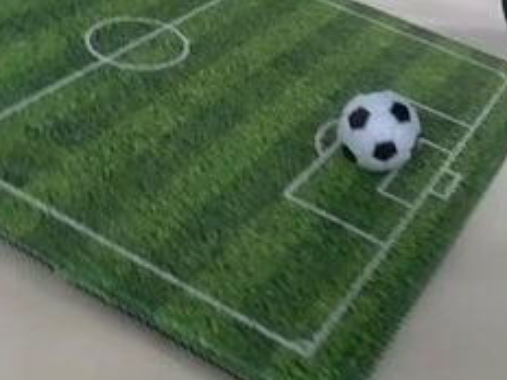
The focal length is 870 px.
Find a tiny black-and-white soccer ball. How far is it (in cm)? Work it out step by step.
Location: (379, 129)
Opposite edges: (337, 131), (420, 131)
Apparent span = 420 − 337 = 83 px
Actual span ≈ 2.3 cm
Distance from the camera = focal length × actual span ÷ apparent span = 870 × 2.3 ÷ 83 = 24.1 cm
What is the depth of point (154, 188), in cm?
21.2
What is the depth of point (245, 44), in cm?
28.7
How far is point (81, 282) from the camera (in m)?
0.181
